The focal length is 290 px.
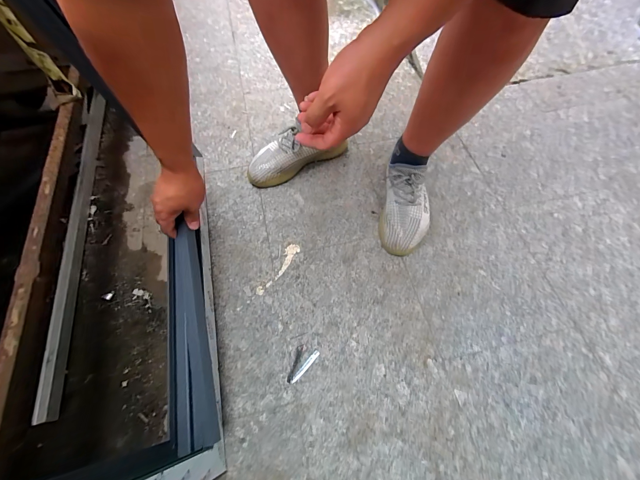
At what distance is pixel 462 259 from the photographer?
2.223 feet

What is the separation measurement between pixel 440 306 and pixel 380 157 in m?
0.424

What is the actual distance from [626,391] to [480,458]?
32.2cm

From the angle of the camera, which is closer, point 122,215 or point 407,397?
point 407,397

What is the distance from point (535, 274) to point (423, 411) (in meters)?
0.398

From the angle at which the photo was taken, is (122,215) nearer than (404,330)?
No

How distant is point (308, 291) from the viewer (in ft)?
2.112

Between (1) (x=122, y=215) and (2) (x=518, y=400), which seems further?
(1) (x=122, y=215)

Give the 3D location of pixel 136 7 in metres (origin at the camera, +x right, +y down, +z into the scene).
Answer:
(-0.179, -0.227, 0.284)

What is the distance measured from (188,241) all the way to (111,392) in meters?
0.327

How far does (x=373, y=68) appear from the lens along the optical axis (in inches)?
12.21

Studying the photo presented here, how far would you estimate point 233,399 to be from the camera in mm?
552

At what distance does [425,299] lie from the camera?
635 millimetres

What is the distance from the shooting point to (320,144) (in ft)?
1.318

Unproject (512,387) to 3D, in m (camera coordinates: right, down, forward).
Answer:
(0.370, 0.284, 0.561)

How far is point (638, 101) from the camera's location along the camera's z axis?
90.9cm

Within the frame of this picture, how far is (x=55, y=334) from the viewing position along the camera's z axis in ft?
1.883

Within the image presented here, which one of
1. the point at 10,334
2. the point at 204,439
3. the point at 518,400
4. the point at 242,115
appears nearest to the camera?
the point at 10,334

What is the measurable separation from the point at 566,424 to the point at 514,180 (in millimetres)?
553

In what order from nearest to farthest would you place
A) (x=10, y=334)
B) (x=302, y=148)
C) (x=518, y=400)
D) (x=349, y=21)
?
(x=10, y=334), (x=518, y=400), (x=302, y=148), (x=349, y=21)

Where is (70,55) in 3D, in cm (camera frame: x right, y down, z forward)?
(-42.9, -31.7, 50.1)

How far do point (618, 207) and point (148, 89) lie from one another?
1.027m

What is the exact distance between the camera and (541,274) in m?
0.658
